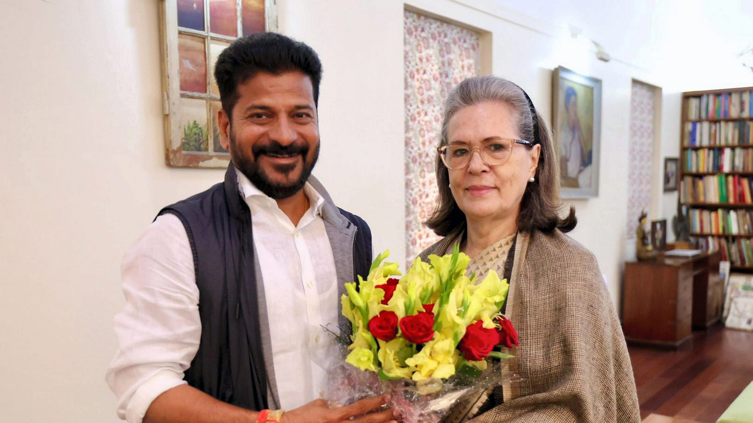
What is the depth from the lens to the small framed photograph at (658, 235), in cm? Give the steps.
Edge pixels: (658, 219), (658, 251)
Actual size across the line of sight ≈ 35.3 cm
Size in the image = 251 - 219 = 32 px
Focal length ≈ 610 px
Distance = focal length · actual size / size in the image = 610 · 35.3 / 32 = 672.9 cm
